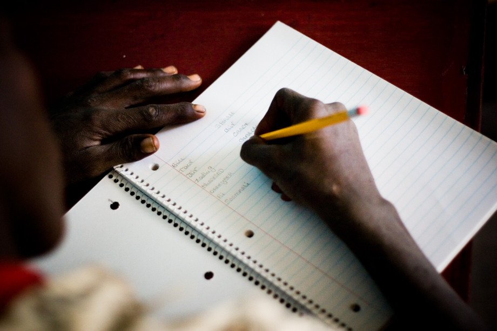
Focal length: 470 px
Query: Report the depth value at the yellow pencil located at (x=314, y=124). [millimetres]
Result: ~415 mm
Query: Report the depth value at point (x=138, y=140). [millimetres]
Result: ~477 mm
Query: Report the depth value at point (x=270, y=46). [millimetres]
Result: ~547 mm
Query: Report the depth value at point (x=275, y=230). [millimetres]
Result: ~442 mm
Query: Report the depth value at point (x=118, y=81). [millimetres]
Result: ~548 mm
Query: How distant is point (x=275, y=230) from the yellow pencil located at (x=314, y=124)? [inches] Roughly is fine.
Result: ~4 in
